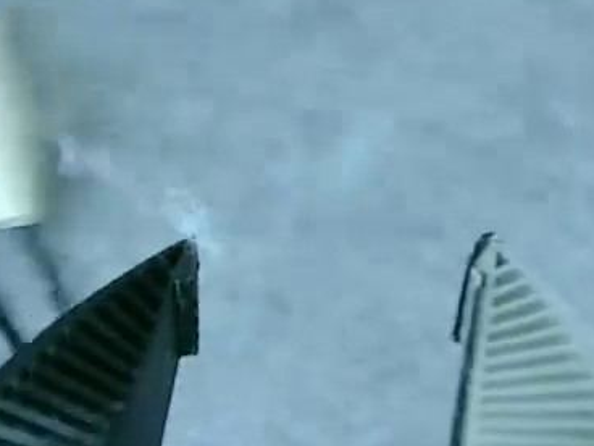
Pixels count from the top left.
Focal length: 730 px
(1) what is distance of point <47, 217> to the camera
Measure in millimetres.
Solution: 215 mm
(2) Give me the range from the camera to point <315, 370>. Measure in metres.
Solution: 0.243 m
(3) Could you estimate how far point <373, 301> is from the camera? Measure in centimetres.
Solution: 23.1 cm
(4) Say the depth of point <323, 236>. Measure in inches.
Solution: 8.7 in
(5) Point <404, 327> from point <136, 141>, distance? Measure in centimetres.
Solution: 10.2 cm
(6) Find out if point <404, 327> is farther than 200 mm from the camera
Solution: yes
